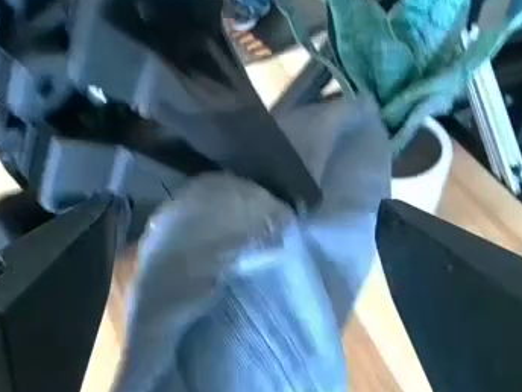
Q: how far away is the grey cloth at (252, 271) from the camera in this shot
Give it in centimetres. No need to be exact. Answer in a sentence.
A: That's 12 centimeters.
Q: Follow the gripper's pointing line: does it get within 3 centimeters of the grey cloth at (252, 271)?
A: yes
